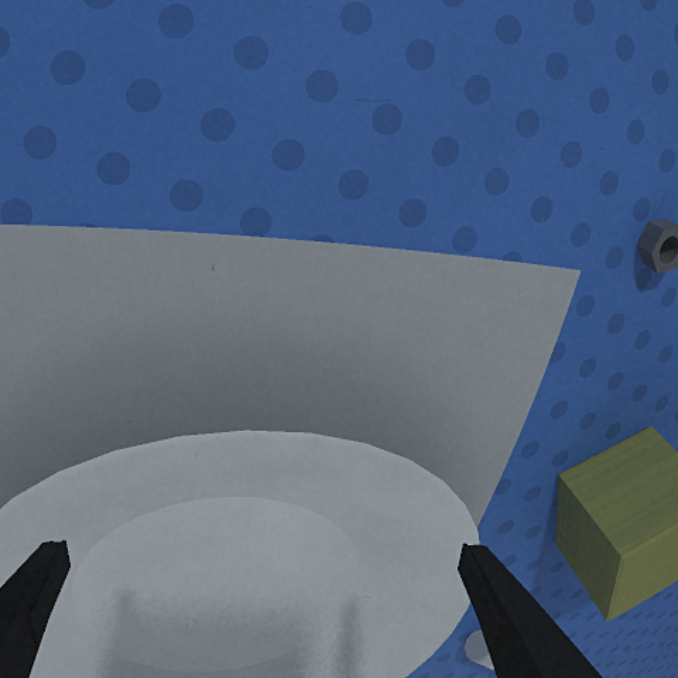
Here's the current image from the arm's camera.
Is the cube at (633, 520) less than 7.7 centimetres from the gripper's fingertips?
no
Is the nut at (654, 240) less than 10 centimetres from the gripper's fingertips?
no
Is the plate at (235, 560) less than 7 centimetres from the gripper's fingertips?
no
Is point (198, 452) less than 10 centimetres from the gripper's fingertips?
yes
